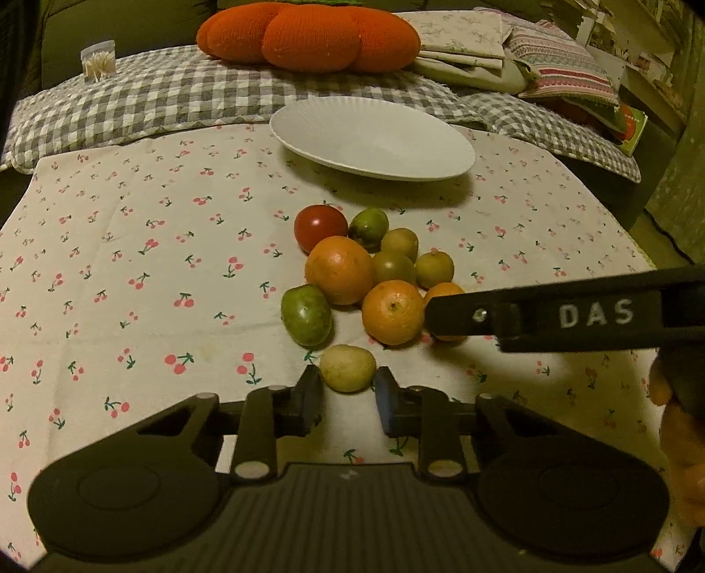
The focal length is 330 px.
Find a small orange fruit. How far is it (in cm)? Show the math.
Position in the image: (392, 309)
Endpoints: (392, 280), (392, 345)
Span in the image = 345 - 280 = 65 px
Actual span ≈ 3.6 cm
Depth = focal length * actual span / span in the image = 330 * 3.6 / 65 = 18.3 cm
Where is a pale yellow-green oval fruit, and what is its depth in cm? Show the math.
Position in the image: (346, 366)
Endpoints: (342, 392), (351, 345)
Span in the image = sqrt((351 - 342)^2 + (392 - 345)^2) = 48 px
Actual span ≈ 2.4 cm
Depth = focal length * actual span / span in the image = 330 * 2.4 / 48 = 16.5 cm
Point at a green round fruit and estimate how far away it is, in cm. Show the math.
Position in the image: (307, 317)
Endpoints: (293, 288), (321, 343)
Span in the image = sqrt((321 - 293)^2 + (343 - 288)^2) = 62 px
Actual span ≈ 3.3 cm
Depth = focal length * actual span / span in the image = 330 * 3.3 / 62 = 17.6 cm
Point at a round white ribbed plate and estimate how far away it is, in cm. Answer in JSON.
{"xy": [363, 136], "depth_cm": 35.5}
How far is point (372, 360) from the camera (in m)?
0.160
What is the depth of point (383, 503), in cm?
5.1
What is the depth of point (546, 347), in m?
0.085
